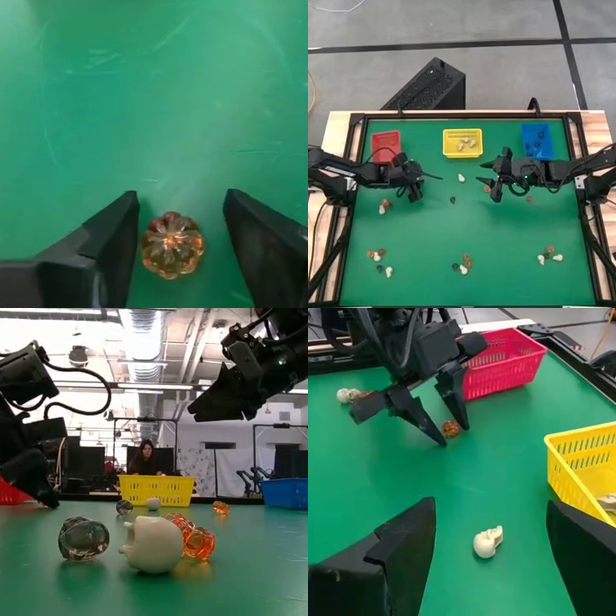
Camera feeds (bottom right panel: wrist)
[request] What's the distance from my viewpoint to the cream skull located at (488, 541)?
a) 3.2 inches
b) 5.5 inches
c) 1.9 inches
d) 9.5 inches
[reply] d
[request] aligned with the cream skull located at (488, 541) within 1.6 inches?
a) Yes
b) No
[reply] b
